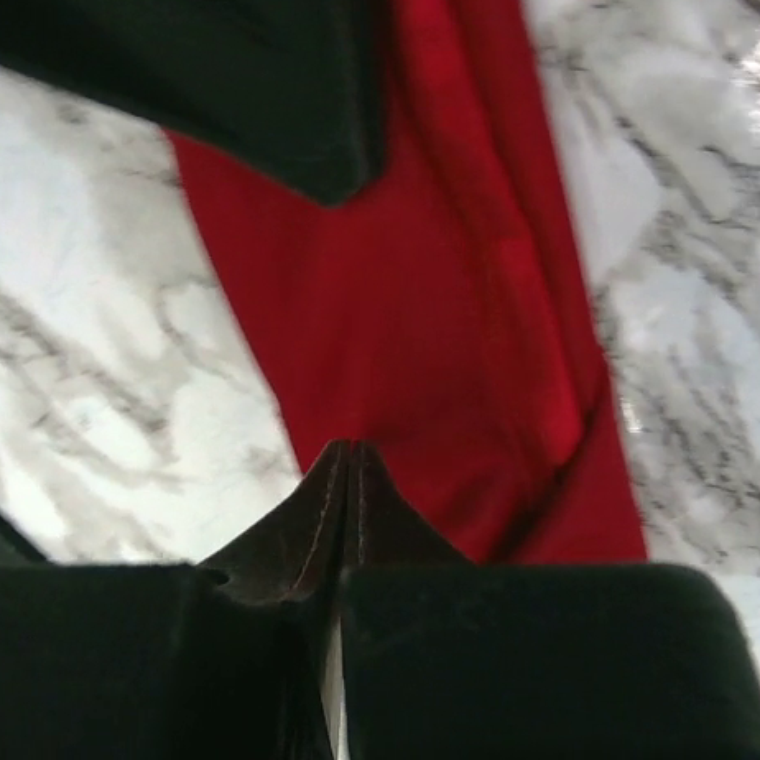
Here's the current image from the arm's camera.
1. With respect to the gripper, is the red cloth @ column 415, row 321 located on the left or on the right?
Right
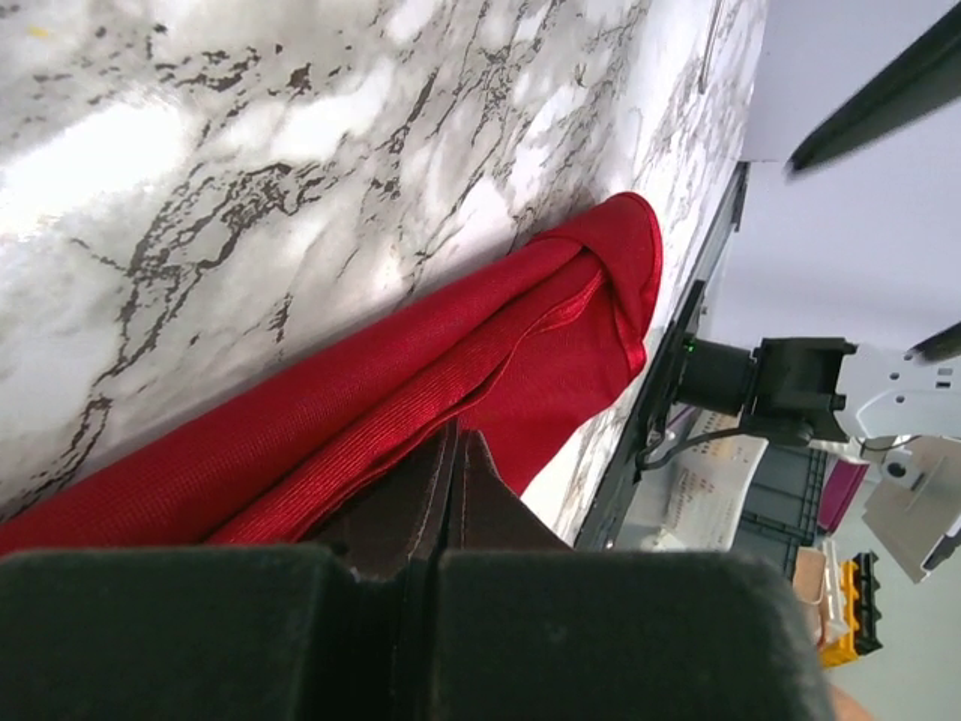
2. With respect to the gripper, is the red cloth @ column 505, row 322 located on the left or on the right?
Right
